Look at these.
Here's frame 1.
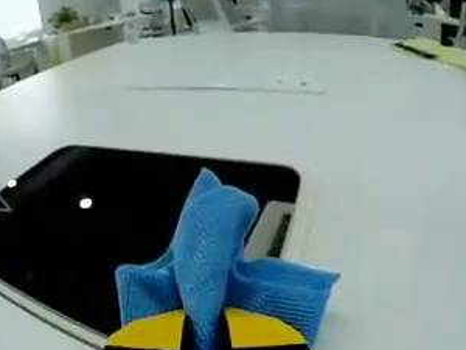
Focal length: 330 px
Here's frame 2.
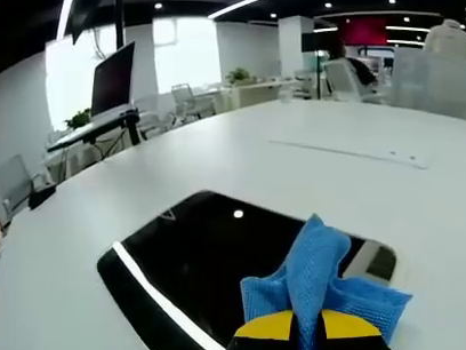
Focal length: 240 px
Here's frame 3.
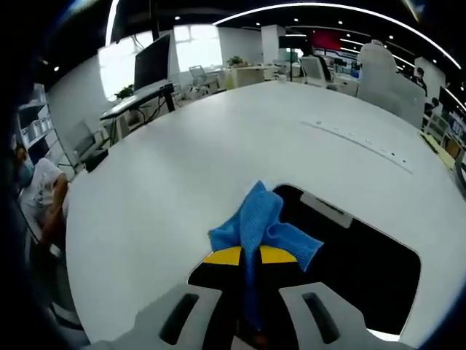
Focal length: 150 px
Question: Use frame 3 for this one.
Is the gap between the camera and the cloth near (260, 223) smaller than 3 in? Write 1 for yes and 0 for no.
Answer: 0

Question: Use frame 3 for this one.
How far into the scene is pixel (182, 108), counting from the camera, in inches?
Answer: That's 20.6 in.

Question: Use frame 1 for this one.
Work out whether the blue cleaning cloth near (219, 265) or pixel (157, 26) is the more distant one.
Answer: That's pixel (157, 26).

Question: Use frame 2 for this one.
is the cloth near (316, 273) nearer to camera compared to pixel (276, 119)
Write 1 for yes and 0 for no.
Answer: 1

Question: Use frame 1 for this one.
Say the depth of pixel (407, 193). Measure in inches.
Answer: Pixel (407, 193) sits about 8.1 in away.

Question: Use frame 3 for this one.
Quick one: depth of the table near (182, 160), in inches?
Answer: Estimated at 9.7 in.

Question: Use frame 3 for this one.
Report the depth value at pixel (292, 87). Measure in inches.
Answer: 25.6 in or so.

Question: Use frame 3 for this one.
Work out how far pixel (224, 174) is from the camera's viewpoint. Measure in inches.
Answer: That's 8.3 in.

